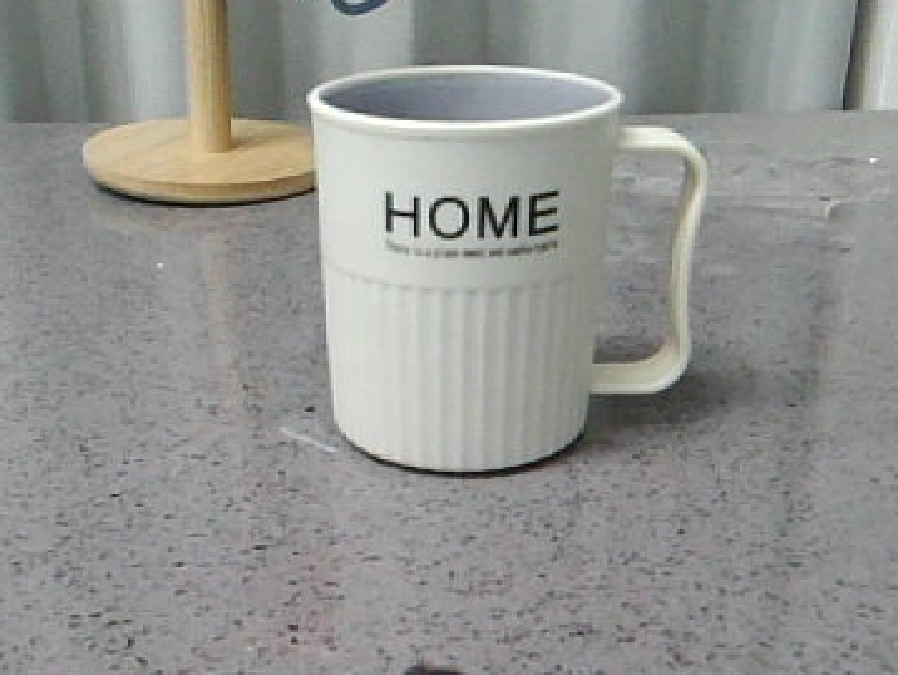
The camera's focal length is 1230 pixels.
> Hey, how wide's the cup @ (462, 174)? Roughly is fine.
4 inches.
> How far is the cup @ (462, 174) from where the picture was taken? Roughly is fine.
12 inches.
